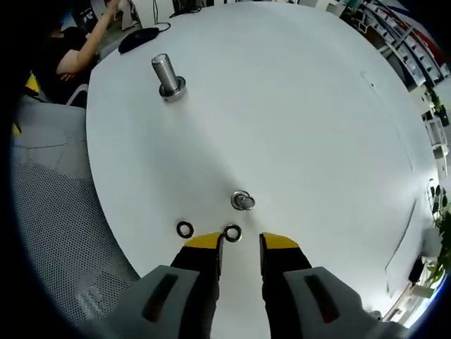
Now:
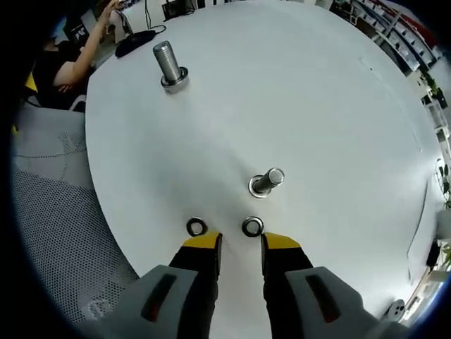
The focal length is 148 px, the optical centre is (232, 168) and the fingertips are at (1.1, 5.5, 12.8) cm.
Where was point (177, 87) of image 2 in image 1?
[174, 97]
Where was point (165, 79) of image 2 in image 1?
[164, 88]
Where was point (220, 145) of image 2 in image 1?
[215, 153]
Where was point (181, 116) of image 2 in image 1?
[177, 125]
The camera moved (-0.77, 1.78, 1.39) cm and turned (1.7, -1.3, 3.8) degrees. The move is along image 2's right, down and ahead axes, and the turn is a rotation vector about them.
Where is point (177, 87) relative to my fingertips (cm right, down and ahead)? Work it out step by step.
Match in image 1: (174, 97)
Lens distortion: too large to triangulate
Depth ≈ 14.8 cm
Right of the camera ≈ -6.5 cm
Down from the camera ≈ -9.5 cm
From the fingertips = (right, down, depth) - fingertips = (-6.5, -9.5, 14.8) - (1.1, 5.5, 12.8) = (-7.6, -15.0, 2.0) cm
If I closed now, would that point be between the fingertips? no
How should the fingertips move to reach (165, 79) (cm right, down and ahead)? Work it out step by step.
Match in image 1: (164, 88)
Lens distortion: too large to triangulate
Depth ≈ 13.7 cm
Right of the camera ≈ -7.7 cm
Down from the camera ≈ -10.3 cm
From the fingertips = (right, down, depth) - fingertips = (-7.7, -10.3, 13.7) - (1.1, 5.5, 12.8) = (-8.8, -15.8, 0.9) cm
If I closed now, would that point be between the fingertips? no
